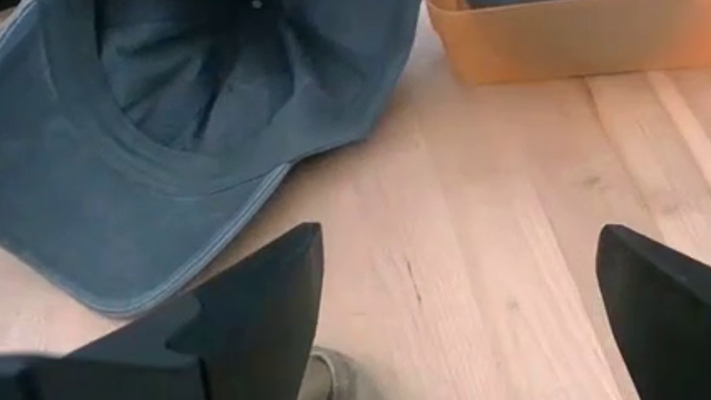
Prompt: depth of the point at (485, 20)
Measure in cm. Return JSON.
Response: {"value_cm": 26.5}

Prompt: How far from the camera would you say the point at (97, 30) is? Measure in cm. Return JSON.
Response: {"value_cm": 32.2}

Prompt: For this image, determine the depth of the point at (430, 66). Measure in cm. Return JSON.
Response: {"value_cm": 33.7}

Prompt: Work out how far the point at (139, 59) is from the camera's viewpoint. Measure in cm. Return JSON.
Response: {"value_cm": 33.1}

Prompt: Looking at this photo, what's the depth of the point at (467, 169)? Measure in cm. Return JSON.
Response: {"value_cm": 29.6}

